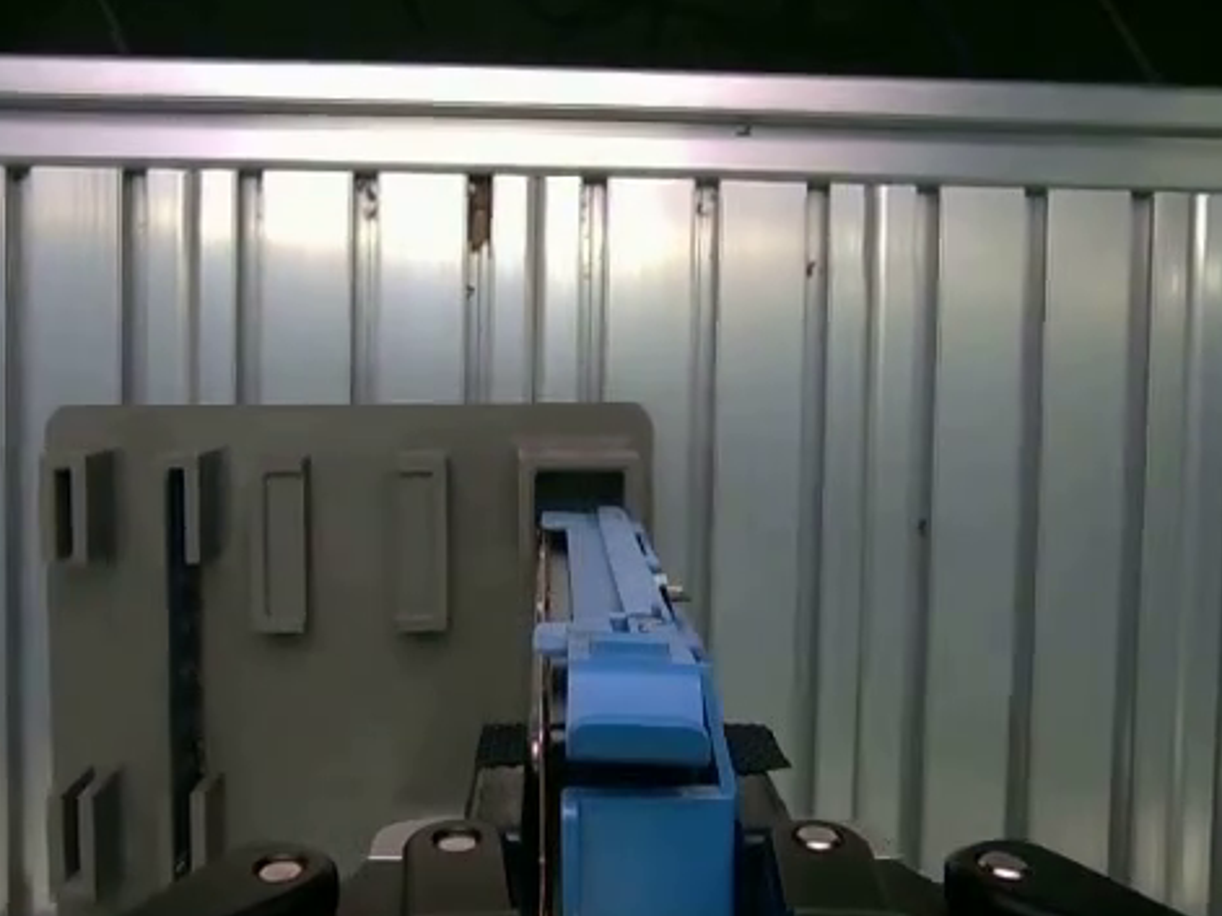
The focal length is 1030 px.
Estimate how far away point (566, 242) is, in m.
0.364
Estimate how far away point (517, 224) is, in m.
0.362
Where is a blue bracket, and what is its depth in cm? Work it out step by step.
Position in the image: (647, 844)
Edge pixels: (565, 755), (723, 742)
Size in pixels = sqrt((723 - 565)^2 + (755 - 742)^2) = 159 px
Real size ≈ 2.0 cm
Depth = focal length * real size / size in pixels = 1030 * 2.0 / 159 = 13.0 cm
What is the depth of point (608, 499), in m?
0.324
